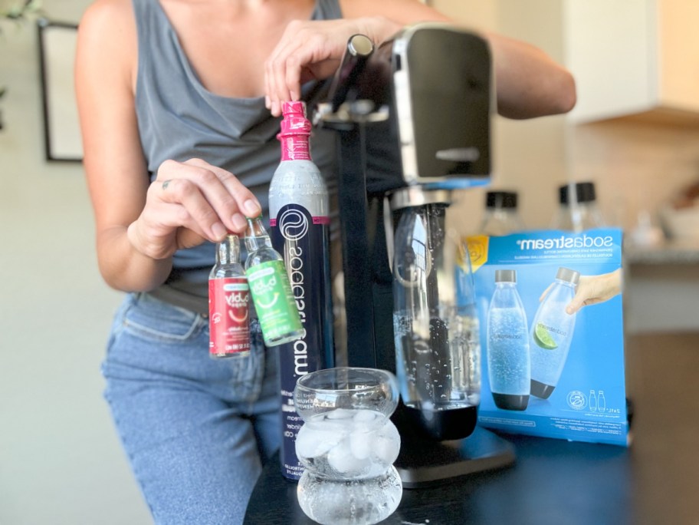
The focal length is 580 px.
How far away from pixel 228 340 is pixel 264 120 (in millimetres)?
428

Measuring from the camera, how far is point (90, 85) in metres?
0.84

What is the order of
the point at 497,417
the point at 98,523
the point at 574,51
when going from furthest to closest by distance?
the point at 574,51, the point at 98,523, the point at 497,417

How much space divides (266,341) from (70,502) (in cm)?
152

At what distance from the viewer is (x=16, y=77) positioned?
1606 mm

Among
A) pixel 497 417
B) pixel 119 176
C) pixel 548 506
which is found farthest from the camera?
pixel 119 176

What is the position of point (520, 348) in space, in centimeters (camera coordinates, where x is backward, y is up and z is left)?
(-66, -10, -20)

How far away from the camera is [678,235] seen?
8.87 ft

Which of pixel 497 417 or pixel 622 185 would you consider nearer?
pixel 497 417

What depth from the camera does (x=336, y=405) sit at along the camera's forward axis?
1.69 ft

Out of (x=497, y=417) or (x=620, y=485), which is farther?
(x=497, y=417)

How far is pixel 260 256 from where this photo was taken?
53cm

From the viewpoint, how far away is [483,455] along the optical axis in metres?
0.58

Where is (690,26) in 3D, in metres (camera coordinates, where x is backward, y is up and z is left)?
(-2.39, 0.98, -1.42)

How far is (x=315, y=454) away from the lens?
0.50 meters

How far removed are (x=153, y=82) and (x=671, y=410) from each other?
2.75 ft

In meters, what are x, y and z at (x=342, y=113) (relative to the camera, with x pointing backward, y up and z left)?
(-0.64, 0.16, 0.01)

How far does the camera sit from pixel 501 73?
80cm

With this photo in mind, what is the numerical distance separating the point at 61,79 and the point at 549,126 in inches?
71.7

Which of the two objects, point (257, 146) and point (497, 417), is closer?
point (497, 417)

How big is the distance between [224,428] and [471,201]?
1.59m

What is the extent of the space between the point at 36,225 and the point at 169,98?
104 centimetres

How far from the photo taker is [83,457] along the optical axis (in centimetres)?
169
